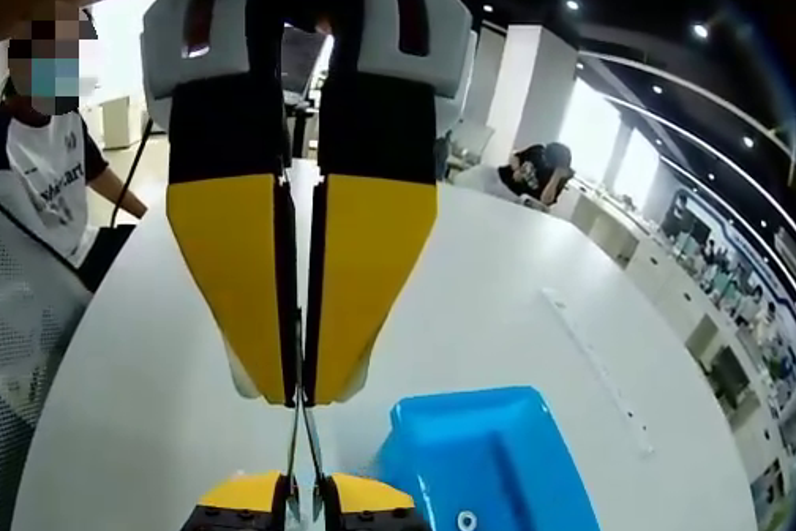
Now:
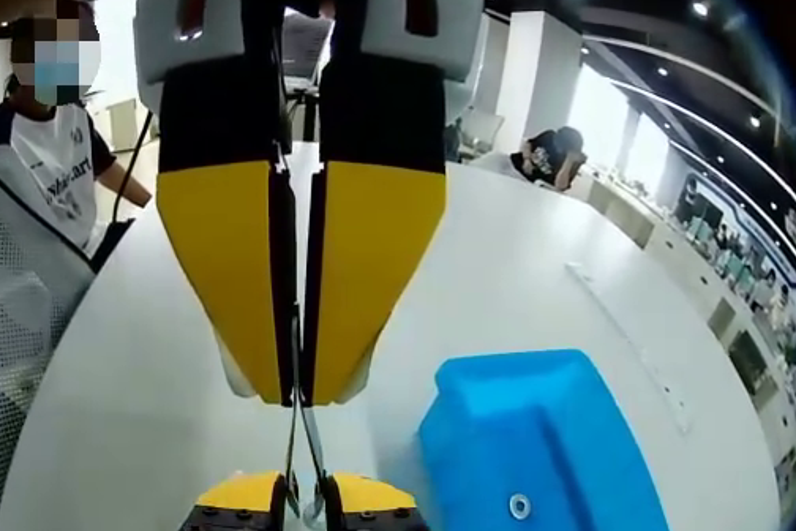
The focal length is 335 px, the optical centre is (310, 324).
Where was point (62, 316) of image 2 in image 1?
[58, 332]
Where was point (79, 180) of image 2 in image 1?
[71, 186]
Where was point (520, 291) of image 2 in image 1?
[488, 320]
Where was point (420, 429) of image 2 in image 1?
[377, 457]
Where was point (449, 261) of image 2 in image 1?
[422, 290]
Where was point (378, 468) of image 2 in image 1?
hidden
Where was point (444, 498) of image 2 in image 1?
hidden
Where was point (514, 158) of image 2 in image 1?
[501, 172]
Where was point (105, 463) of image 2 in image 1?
[108, 475]
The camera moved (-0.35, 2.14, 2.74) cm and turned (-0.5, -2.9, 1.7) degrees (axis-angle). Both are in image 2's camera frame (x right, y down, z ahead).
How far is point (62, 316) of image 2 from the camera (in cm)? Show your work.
Match in image 1: (58, 332)
Lens distortion: too large to triangulate
Depth ≈ 22.9 cm
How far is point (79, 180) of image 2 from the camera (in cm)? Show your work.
Match in image 1: (71, 186)
Lens distortion: too large to triangulate
Depth ≈ 62.5 cm
